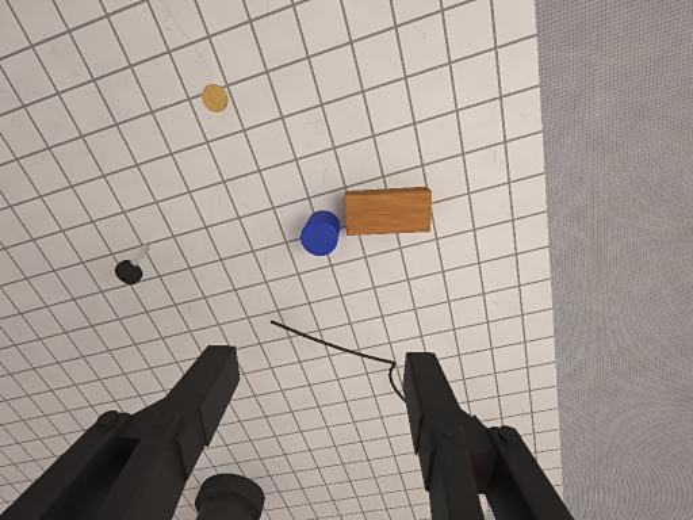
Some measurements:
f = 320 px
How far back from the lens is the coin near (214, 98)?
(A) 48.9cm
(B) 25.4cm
B
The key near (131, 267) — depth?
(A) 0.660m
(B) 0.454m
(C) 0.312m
C
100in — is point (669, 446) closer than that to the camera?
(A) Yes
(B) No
A
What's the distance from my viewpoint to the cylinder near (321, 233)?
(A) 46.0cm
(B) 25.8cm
B
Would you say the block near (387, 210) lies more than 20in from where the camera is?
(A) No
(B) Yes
A
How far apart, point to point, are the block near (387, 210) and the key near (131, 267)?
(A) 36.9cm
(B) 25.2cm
B
